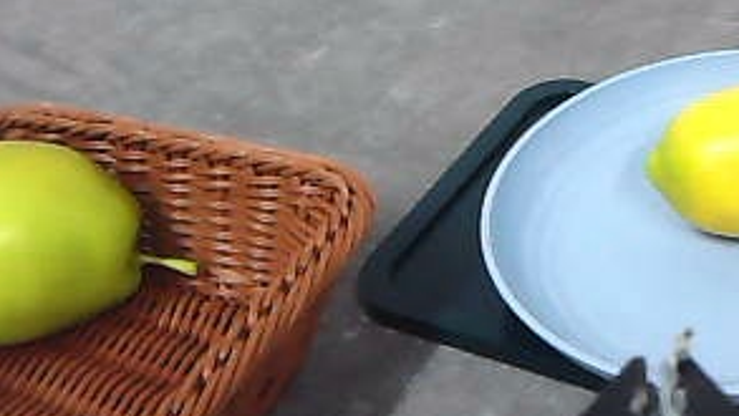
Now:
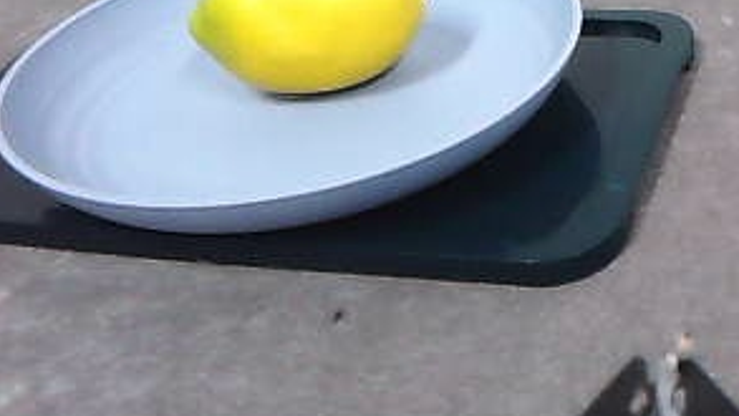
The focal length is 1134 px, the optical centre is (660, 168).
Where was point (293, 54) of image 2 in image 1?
out of view
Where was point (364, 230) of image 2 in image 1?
out of view
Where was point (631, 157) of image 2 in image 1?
out of view
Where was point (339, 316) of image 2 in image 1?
out of view
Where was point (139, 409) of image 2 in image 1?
out of view
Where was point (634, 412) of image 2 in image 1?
on the gripper
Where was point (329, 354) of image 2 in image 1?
out of view
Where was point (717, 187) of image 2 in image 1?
out of view
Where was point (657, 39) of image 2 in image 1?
out of view
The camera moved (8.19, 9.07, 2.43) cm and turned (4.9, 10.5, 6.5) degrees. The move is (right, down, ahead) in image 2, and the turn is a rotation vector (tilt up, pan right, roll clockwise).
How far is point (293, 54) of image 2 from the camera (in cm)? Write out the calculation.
Match in image 1: out of view, so can't triangulate
Estimated depth ≈ 38.6 cm
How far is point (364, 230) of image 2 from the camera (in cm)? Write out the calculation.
Match in image 1: out of view, so can't triangulate
Estimated depth ≈ 34.8 cm
